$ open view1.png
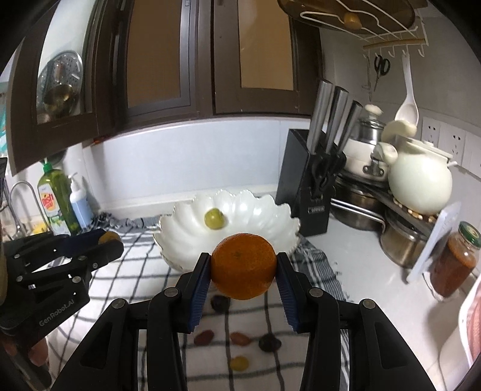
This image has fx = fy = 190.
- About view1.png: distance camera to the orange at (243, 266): 10 cm.
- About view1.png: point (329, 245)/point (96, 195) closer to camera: Point (329, 245).
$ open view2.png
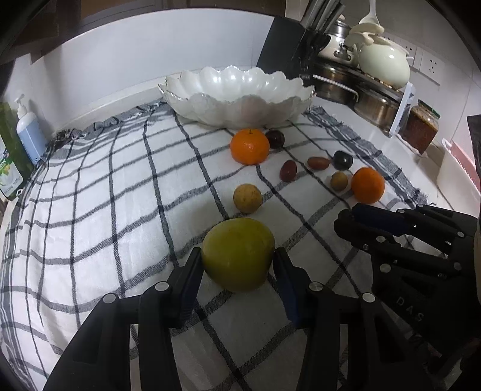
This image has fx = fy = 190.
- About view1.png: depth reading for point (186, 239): 39 cm.
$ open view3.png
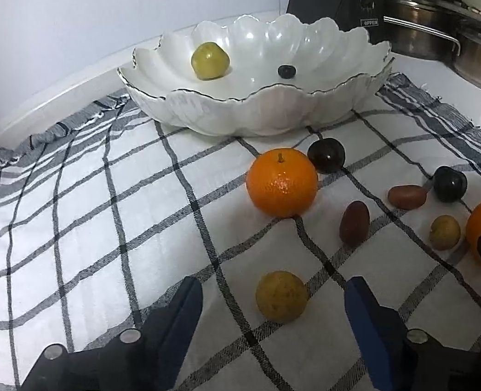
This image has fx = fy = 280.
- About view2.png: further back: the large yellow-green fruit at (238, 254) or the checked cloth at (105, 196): The checked cloth.
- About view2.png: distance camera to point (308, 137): 28 cm.
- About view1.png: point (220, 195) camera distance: 48 cm.
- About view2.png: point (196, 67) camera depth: 38 cm.
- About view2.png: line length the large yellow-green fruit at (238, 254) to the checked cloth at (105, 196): 19 cm.
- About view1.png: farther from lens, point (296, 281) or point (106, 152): Point (106, 152).
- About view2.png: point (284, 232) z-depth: 16 cm.
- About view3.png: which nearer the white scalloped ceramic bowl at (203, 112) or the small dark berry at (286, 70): The white scalloped ceramic bowl.
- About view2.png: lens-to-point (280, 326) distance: 11 cm.
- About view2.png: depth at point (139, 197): 18 cm.
